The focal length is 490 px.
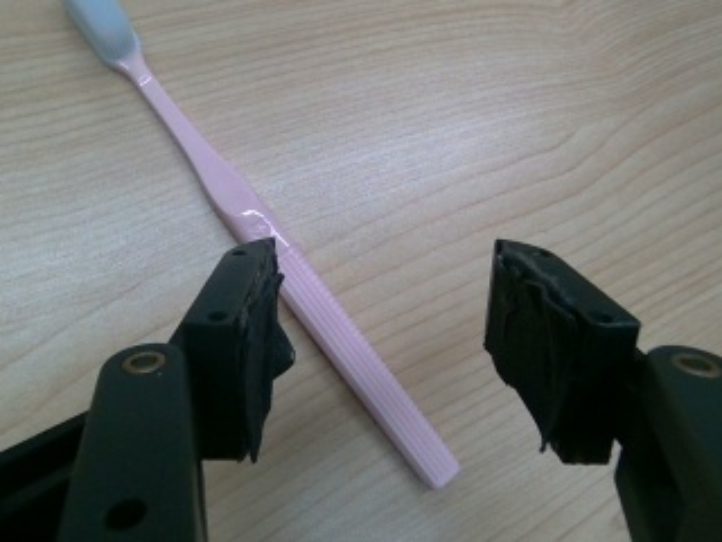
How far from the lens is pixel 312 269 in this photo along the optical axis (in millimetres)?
148

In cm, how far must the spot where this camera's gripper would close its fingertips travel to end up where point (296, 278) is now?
3.9

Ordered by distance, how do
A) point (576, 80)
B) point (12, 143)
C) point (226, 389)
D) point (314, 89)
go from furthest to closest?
1. point (576, 80)
2. point (314, 89)
3. point (12, 143)
4. point (226, 389)

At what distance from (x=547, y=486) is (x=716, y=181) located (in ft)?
0.457

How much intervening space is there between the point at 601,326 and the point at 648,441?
0.67 inches

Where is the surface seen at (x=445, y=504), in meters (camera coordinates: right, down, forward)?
(0.026, 0.072, 0.152)

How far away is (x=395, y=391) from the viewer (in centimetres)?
14.9

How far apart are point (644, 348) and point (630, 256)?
0.034 m

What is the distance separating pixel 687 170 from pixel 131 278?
0.681 feet

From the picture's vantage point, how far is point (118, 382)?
6.5cm

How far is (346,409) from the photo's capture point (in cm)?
14.7

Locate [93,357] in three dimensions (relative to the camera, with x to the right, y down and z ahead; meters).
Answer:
(-0.073, 0.024, 0.130)

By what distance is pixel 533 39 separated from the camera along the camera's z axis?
0.187m

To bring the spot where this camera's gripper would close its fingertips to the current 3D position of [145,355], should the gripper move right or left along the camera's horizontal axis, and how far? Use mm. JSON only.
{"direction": "left", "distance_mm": 36}

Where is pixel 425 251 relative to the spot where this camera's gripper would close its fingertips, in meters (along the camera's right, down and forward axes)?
(0.017, -0.014, 0.048)

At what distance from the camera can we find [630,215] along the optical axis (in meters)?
0.187

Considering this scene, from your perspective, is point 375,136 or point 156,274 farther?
point 375,136

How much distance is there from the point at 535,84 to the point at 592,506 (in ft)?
0.489

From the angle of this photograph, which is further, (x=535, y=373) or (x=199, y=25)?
(x=199, y=25)

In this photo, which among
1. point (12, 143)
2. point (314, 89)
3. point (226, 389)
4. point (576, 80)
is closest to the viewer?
point (226, 389)

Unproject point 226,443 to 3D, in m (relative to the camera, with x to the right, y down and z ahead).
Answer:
(-0.022, 0.028, 0.078)

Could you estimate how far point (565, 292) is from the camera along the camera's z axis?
3.26 inches

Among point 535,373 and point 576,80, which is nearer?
point 535,373

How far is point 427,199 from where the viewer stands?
165 millimetres

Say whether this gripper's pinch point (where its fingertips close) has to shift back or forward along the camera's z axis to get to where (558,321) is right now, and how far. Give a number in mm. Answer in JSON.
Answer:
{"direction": "back", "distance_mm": 33}

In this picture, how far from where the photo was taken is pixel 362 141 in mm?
161
